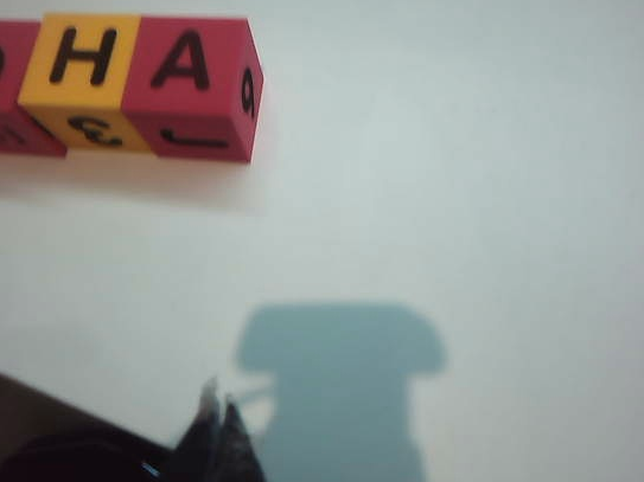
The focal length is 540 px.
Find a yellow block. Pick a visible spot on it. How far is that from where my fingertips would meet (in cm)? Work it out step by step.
Where the fingertips would meet: pixel (220, 415), depth ≈ 9.6 cm
Yellow block: pixel (76, 77), depth ≈ 24.8 cm
Ahead = object depth - fingertip depth = 24.8 - 9.6 = 15.2 cm
Right of the fingertips ≈ -8.0 cm
Down from the fingertips ≈ -9.6 cm
Straight-line distance = √(ahead² + right² + down²) = √(15.2² + (-8.0)² + (-9.6)²) = 19.7 cm
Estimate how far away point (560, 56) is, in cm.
27.5
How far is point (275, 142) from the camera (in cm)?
27.9
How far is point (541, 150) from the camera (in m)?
0.259
